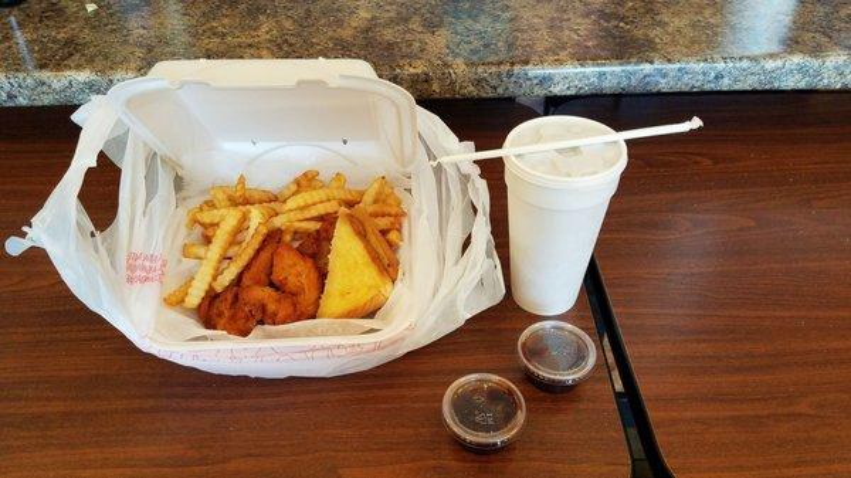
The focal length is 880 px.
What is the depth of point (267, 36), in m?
0.90
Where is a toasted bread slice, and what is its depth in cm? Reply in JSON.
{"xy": [353, 273], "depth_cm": 65.3}
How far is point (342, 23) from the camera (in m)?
0.92
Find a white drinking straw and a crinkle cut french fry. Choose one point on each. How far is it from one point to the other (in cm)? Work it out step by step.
White drinking straw: at (575, 142), depth ≈ 61.6 cm
Crinkle cut french fry: at (213, 257), depth ≈ 67.7 cm
Difference in the image plane ≈ 28.2 cm
Depth difference = 67.7 - 61.6 = 6.1 cm
Straight-line distance = √(difference in the image plane² + depth difference²) = √(28.2² + 6.1²) = 28.9 cm
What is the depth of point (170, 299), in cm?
66.5
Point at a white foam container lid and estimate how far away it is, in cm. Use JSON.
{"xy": [270, 115], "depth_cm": 76.7}
